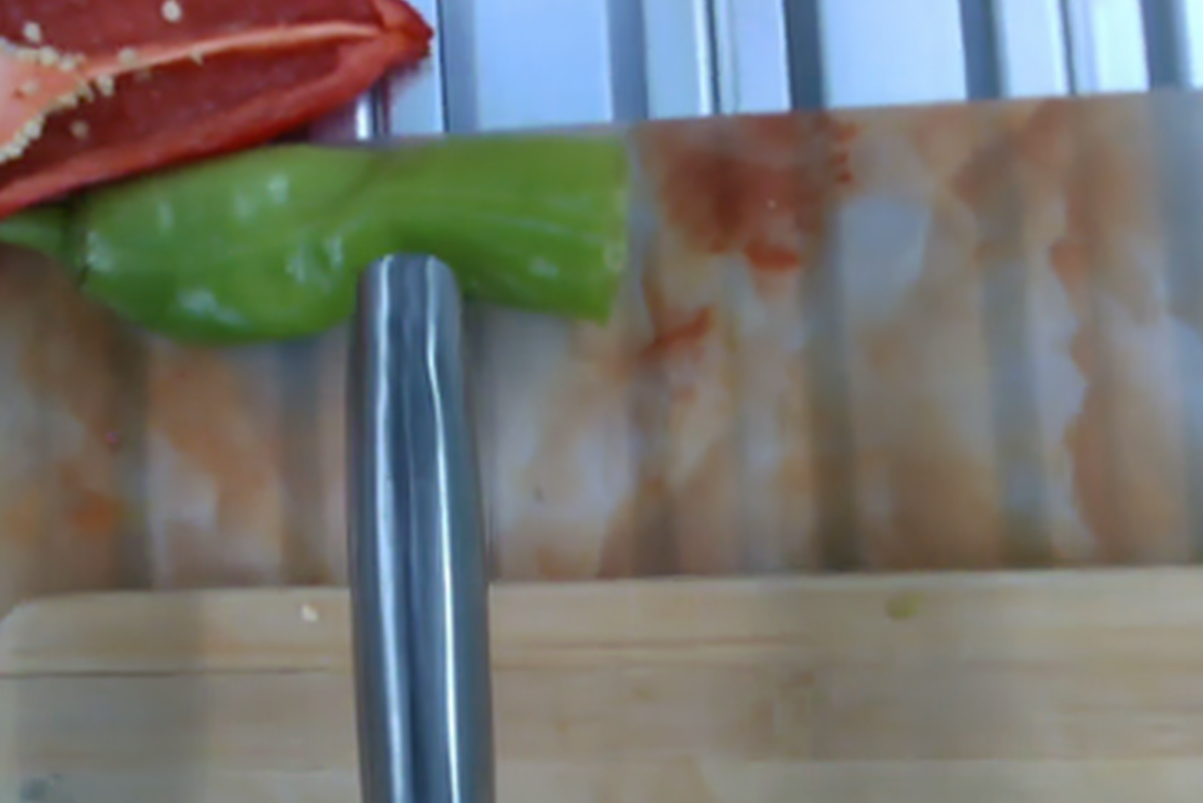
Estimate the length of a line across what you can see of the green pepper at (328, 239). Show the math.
Real span ≈ 12.5 cm
Endpoints: (56, 258), (626, 220)
Span in pixels = √((626 - 56)² + (258 - 220)²) = 571 px
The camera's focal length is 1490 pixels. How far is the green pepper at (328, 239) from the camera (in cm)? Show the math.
Distance from the camera = focal length · real span / span in pixels = 1490 · 12.5 / 571 = 32.6 cm
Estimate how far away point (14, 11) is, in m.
0.32
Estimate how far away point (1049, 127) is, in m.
0.34
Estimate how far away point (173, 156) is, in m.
0.33
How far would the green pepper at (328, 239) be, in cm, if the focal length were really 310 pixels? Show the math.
Distance from the camera = focal length · real span / span in pixels = 310 · 12.5 / 571 = 6.8 cm
